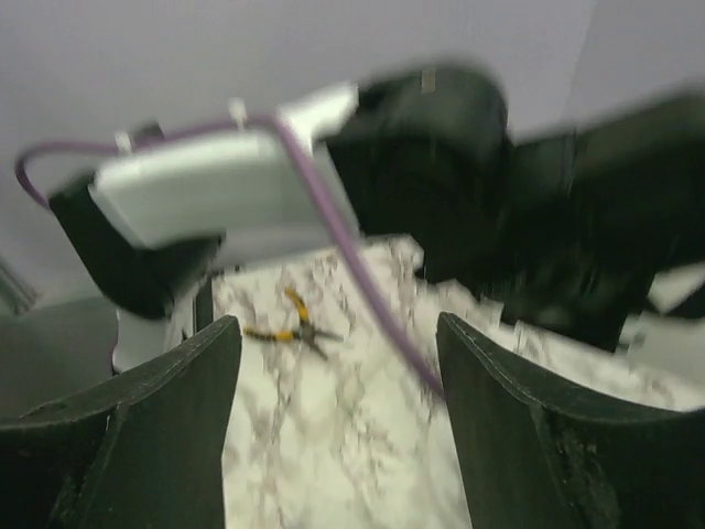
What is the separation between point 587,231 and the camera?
17.7cm

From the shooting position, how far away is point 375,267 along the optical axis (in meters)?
0.813

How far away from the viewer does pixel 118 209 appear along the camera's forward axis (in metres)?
0.273

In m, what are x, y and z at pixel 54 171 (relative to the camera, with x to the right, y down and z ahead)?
(-0.450, -0.143, 0.639)

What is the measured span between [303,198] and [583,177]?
12.4 cm

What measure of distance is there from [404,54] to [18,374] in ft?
2.561

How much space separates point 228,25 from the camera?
572 mm

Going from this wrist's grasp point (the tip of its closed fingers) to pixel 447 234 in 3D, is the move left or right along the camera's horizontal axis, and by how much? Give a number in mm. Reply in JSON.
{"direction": "right", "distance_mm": 45}

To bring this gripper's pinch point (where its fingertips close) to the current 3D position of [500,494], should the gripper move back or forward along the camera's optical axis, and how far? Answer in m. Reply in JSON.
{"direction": "back", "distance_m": 0.064}

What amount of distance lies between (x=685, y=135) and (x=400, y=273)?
657 mm

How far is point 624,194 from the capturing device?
16.3 centimetres

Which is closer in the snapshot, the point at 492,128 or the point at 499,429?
the point at 499,429

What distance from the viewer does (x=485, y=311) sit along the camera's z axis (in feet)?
2.408

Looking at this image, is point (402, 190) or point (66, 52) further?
point (66, 52)

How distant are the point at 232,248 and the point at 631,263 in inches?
29.17

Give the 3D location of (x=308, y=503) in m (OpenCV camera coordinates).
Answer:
(-0.058, 0.294, 0.535)

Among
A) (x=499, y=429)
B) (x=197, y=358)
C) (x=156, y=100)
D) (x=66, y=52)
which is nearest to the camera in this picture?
(x=499, y=429)

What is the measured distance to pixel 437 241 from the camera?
0.620ft

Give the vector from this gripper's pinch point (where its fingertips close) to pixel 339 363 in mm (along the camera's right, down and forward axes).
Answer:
(-18, 130, 524)

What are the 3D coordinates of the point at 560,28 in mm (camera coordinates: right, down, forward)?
(337, -393, 704)

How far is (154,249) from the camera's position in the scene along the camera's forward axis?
1.004 ft

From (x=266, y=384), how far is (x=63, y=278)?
17.63 inches

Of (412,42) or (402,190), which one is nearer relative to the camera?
(402,190)

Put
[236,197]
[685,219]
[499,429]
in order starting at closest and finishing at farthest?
[499,429] < [685,219] < [236,197]

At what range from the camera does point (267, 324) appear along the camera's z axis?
729 millimetres

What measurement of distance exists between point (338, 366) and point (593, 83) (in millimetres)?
645

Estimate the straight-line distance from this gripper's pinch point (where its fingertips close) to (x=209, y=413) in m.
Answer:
0.050
